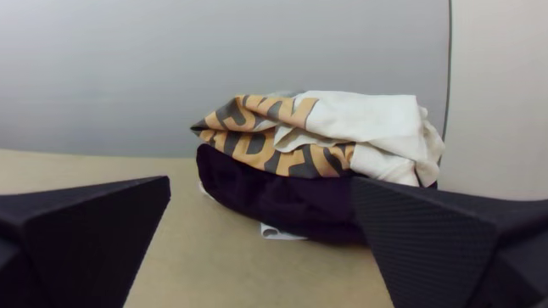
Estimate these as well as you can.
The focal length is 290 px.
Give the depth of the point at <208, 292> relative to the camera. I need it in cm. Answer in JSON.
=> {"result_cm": 24.9}
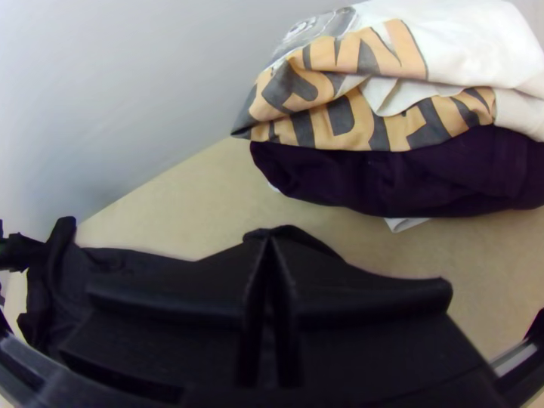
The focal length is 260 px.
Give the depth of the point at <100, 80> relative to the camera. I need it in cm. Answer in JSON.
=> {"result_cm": 36.7}
